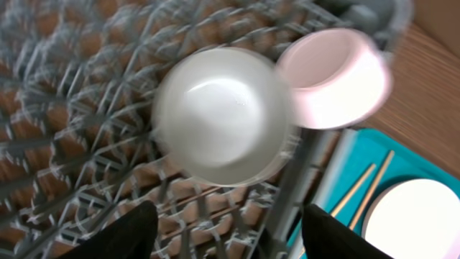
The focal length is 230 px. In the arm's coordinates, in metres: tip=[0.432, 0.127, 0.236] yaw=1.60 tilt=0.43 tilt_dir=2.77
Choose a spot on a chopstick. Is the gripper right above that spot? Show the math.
Chopstick: at (390, 155)
Going straight down, the gripper lands at: (200, 144)
Offset right in the picture ≈ 0.309 m
Offset up in the picture ≈ -0.021 m
Picture right, in the arm's axes = (cos(yaw), sin(yaw)) = (cos(1.60), sin(1.60)) = (-0.029, 1.000)
Picture up, in the arm's axes = (-sin(yaw), cos(yaw)) = (-1.000, -0.029)
Move = offset right × picture right + offset up × picture up = 0.309 × (-0.029, 1.000) + (-0.021) × (-1.000, -0.029) = (0.012, 0.310) m
Target = tip + move = (0.432, 0.127) + (0.012, 0.310) = (0.444, 0.437) m
Distance to move = √(0.012² + 0.310²) = 0.310 m
Lined up (within 0.02 m)? 0.310 ≥ 0.02, so no
